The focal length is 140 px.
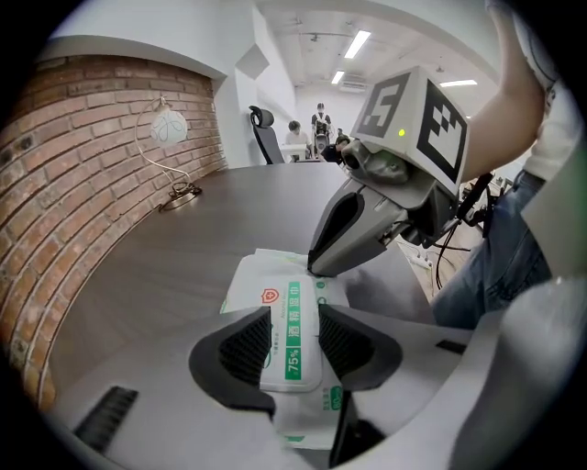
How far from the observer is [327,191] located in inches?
16.19

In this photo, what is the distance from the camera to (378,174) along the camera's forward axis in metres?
0.10

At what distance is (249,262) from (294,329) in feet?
0.30

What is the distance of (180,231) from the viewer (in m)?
0.29

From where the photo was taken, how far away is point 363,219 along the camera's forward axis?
4.28 inches

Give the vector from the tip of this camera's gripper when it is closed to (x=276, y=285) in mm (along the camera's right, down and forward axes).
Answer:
(-25, -8, 10)

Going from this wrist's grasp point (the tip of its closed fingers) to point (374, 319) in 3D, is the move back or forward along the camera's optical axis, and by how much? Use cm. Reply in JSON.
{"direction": "back", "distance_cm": 4.7}

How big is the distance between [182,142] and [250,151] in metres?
0.54

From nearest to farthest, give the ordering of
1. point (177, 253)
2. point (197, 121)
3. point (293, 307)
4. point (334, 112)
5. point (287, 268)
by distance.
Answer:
point (293, 307), point (287, 268), point (177, 253), point (197, 121), point (334, 112)

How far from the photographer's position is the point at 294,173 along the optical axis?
594mm

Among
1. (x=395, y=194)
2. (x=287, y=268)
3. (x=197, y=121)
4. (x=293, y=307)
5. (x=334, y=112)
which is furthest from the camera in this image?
(x=334, y=112)

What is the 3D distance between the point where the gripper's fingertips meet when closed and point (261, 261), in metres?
0.07

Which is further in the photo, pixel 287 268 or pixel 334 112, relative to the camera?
pixel 334 112

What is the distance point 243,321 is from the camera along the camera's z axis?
0.07m

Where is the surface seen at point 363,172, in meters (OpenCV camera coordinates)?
(0.065, -0.061, 0.117)

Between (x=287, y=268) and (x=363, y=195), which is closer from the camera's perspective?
(x=363, y=195)

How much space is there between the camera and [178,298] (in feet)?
0.51

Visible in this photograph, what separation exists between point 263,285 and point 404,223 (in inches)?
5.33

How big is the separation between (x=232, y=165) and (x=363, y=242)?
1.23 metres

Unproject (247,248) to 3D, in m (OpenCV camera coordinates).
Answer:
(-0.085, 0.022, 0.235)

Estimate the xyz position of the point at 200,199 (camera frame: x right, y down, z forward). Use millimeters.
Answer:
(-358, -136, 449)

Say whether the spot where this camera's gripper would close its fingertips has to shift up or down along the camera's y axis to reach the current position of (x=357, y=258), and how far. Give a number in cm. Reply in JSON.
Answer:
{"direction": "up", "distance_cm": 3.3}

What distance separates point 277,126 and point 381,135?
3.49 m

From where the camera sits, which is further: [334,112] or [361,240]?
[334,112]

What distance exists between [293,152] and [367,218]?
1.83m

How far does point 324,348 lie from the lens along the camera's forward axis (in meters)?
0.08

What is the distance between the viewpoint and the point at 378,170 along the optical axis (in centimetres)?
9.5
